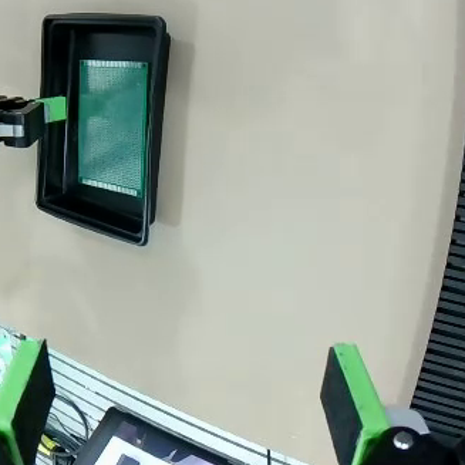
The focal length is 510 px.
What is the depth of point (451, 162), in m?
0.30
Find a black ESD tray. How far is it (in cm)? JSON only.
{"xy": [74, 39], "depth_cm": 45.5}
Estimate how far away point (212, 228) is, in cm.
41.9
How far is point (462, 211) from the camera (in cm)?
28.5
